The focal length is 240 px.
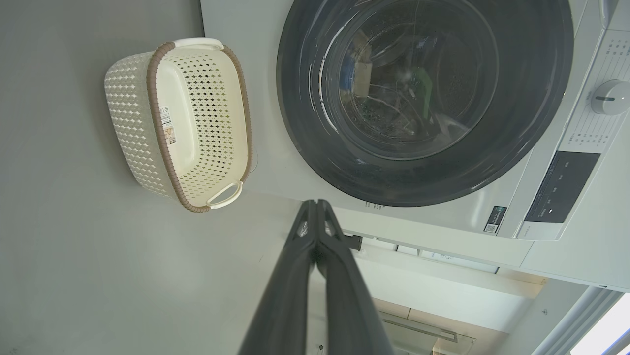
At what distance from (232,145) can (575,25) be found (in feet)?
1.956

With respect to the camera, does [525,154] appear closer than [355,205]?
Yes

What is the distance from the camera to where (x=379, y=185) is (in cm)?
50.1

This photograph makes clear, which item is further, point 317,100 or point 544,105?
point 317,100

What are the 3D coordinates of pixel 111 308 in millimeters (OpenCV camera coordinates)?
(-376, 254, 432)

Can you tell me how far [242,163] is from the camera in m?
0.494

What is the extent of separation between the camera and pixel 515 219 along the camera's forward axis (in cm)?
45.0

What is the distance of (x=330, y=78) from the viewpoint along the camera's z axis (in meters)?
0.502

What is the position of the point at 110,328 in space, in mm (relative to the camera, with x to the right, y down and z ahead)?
(-381, 292, 431)

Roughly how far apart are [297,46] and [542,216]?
55.5 centimetres

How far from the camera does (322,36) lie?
45.2cm

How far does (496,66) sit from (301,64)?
332mm

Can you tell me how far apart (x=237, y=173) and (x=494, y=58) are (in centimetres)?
49.7

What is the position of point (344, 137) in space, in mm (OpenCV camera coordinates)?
(67, -77, 540)

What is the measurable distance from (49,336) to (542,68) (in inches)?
33.47

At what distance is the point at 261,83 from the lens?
1.672 feet

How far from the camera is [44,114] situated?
0.944 ft

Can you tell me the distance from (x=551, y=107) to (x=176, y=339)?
0.910 metres

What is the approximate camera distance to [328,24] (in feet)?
1.439

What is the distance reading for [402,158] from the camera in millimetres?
492
